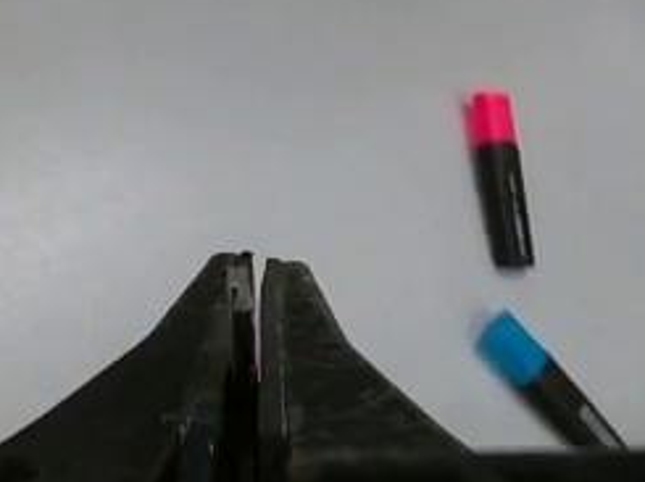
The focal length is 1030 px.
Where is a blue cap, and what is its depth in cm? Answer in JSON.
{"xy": [506, 346], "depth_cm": 54.1}
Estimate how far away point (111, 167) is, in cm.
47.6
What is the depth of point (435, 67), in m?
0.612
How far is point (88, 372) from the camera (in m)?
0.434
